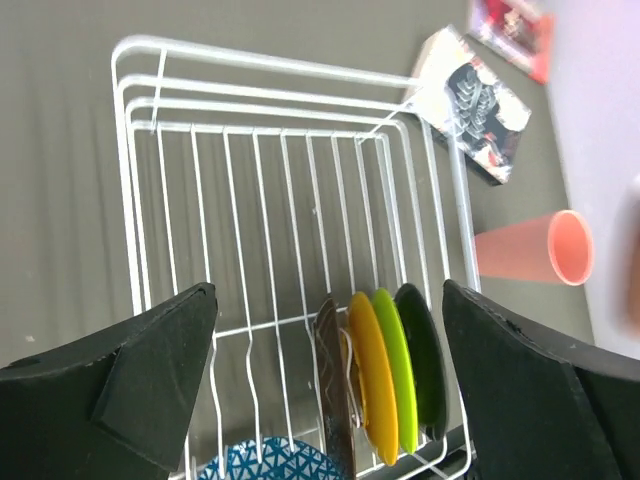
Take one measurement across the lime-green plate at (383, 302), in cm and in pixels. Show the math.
Physical size ≈ 13.5 cm
Opposite edges: (383, 289), (414, 450)
Size in the image = √((414 − 383)² + (450 − 289)²) = 164 px
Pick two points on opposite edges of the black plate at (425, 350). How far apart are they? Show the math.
Physical size ≈ 13.8 cm
Opposite edges: (410, 284), (440, 439)
Size in the image = √((440 − 410)² + (439 − 284)²) = 158 px
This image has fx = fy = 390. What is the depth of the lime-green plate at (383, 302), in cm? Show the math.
Depth = focal length × physical size / size in the image = 390 × 13.5 / 164 = 32.1 cm
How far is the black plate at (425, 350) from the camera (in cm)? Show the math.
Depth = focal length × physical size / size in the image = 390 × 13.8 / 158 = 34.1 cm
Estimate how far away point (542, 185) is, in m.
0.655
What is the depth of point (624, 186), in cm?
63.9
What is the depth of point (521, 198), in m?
0.622
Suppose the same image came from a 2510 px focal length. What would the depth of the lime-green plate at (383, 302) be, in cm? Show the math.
Depth = focal length × physical size / size in the image = 2510 × 13.5 / 164 = 206.6 cm
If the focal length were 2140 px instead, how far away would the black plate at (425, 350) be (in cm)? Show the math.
Depth = focal length × physical size / size in the image = 2140 × 13.8 / 158 = 186.9 cm
